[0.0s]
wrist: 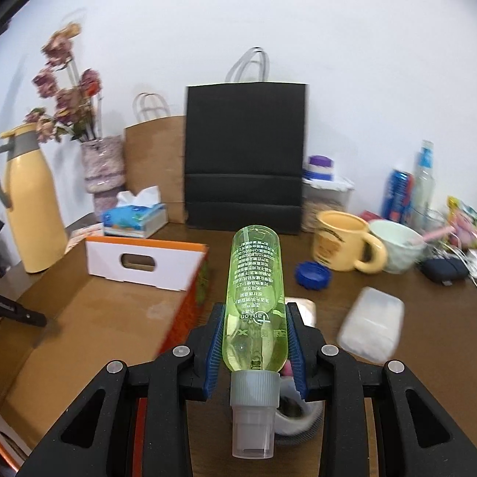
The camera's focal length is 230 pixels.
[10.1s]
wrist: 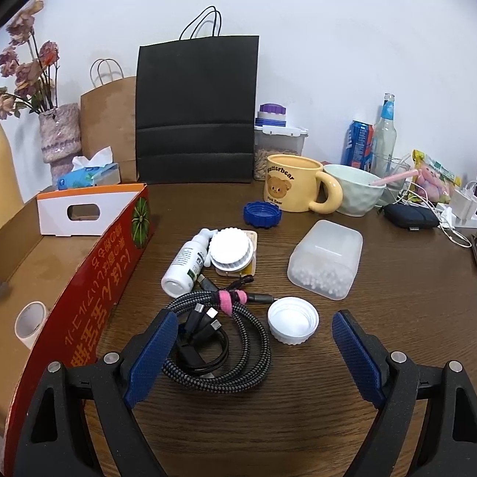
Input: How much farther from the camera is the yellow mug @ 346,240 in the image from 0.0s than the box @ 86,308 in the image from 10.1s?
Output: 8.4 inches.
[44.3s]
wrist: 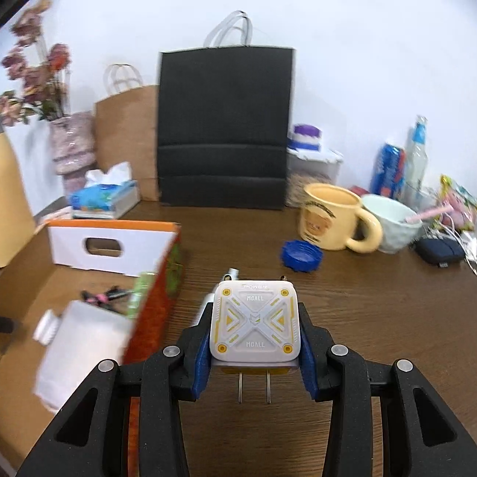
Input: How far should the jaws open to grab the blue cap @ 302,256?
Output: 2.1 inches.
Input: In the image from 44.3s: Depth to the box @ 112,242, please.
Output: 9.8 inches.
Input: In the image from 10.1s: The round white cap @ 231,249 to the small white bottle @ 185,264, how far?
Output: 1.7 inches.
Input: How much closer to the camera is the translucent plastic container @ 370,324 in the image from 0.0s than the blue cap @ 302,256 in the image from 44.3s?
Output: 3.3 inches.
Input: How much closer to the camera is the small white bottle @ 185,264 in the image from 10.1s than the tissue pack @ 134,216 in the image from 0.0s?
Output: 9.1 inches.
